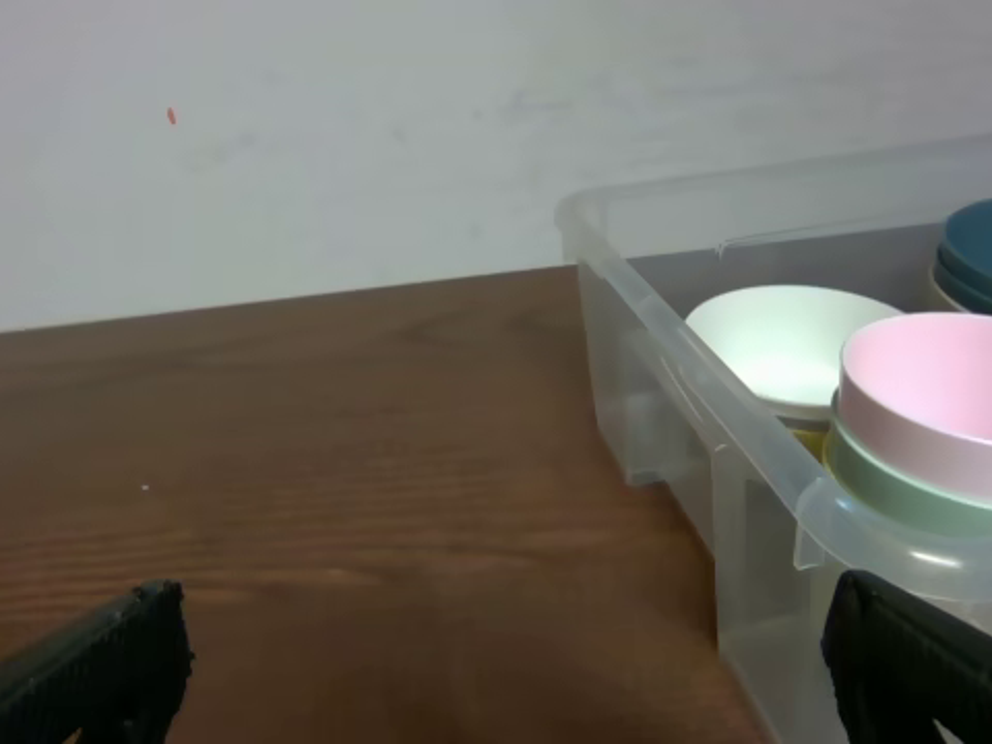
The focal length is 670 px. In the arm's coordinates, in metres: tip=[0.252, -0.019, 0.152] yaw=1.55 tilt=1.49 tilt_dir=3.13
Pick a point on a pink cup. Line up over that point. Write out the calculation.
Pink cup: pixel (990, 404)
Going straight down, the gripper lands: below the image
Gap right in the image ≈ 0.152 m
Gap up in the image ≈ 0.109 m
Image right, in the arm's axes = (cos(yaw), sin(yaw)) = (cos(1.55), sin(1.55)) = (0.021, 1.000)
Image up, in the arm's axes = (-sin(yaw), cos(yaw)) = (-1.000, 0.021)
Move = gap right × image right + gap up × image up = 0.152 × (0.021, 1.000) + 0.109 × (-1.000, 0.021) = (-0.106, 0.154) m
New position = tip + move = (0.252, -0.019) + (-0.106, 0.154) = (0.146, 0.135) m
Length of the move = √((-0.106)² + 0.154²) = 0.187 m
Lined up before the move (within 0.02 m)? 0.187 ≥ 0.02, so no
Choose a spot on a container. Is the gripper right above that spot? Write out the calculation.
Container: pixel (678, 240)
Going straight down, the gripper lands: below the image
Gap right in the image ≈ 0.101 m
Gap up in the image ≈ 0.301 m
Image right, in the arm's axes = (cos(yaw), sin(yaw)) = (cos(1.55), sin(1.55)) = (0.021, 1.000)
Image up, in the arm's axes = (-sin(yaw), cos(yaw)) = (-1.000, 0.021)
Move = gap right × image right + gap up × image up = 0.101 × (0.021, 1.000) + 0.301 × (-1.000, 0.021) = (-0.299, 0.107) m
New position = tip + move = (0.252, -0.019) + (-0.299, 0.107) = (-0.047, 0.088) m
Length of the move = √((-0.299)² + 0.107²) = 0.318 m
Lined up (within 0.02 m)? 0.318 ≥ 0.02, so no
